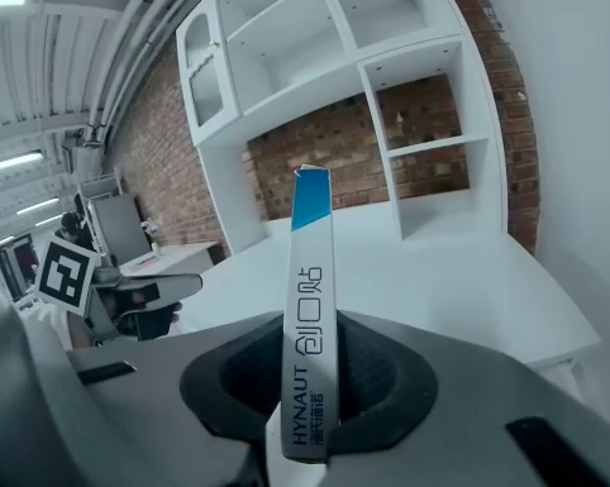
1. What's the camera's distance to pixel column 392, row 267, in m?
It's roughly 0.405 m from the lens.
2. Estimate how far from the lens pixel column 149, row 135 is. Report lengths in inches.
The camera is 52.7 in from pixel column 149, row 135.
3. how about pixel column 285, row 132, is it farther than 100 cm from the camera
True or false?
false
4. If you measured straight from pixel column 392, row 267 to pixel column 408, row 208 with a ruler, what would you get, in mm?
The distance is about 345 mm.
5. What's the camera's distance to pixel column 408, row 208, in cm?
Roughly 63.5 cm.
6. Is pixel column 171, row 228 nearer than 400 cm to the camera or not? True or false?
true
